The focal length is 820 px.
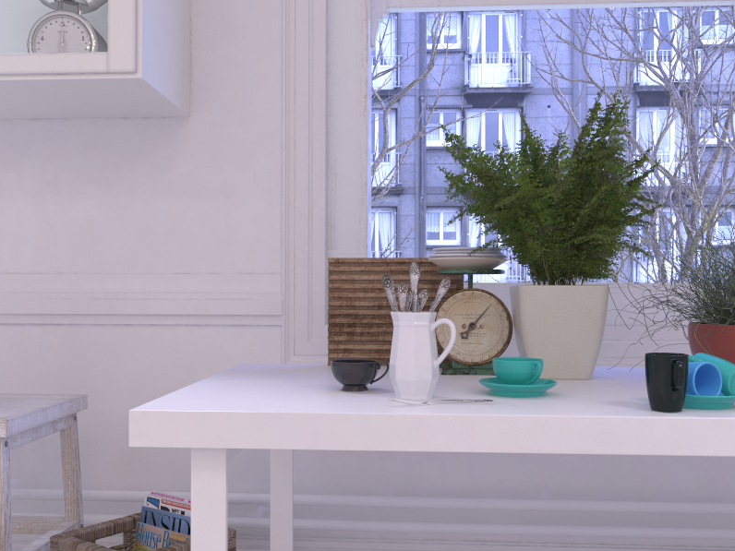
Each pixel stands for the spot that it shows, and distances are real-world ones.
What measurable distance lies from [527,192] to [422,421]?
21.7 inches

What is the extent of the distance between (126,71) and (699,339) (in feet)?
4.10

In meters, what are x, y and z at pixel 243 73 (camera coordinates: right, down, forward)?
(-0.32, -0.52, 2.13)

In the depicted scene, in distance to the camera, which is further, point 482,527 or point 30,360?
point 30,360

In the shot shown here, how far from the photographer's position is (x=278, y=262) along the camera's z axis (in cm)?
211

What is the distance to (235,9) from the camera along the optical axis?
2.13 m

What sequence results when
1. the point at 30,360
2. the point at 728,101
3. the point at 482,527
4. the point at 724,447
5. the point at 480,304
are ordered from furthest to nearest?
the point at 728,101 > the point at 30,360 > the point at 482,527 > the point at 480,304 > the point at 724,447

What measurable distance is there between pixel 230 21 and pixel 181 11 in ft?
0.44

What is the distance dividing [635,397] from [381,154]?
2.70 metres

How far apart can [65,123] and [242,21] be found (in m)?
0.54

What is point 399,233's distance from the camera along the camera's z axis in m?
5.44

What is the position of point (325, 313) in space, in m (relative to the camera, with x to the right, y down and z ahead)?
(-0.11, 0.10, 2.12)

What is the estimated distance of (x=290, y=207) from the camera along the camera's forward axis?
2.10 m

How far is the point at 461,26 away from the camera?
5.45 meters

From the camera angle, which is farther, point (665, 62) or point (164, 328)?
point (665, 62)

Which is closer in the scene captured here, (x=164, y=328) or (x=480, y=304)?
(x=480, y=304)

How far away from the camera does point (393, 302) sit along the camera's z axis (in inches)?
49.5

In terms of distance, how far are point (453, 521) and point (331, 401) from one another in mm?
1017

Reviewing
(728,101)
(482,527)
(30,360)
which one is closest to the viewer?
(482,527)

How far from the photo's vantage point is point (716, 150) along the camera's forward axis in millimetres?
3635

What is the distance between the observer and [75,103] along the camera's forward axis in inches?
78.0

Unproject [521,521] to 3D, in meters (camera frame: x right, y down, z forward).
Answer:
(0.39, 0.62, 2.06)

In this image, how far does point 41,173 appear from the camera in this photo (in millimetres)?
2149
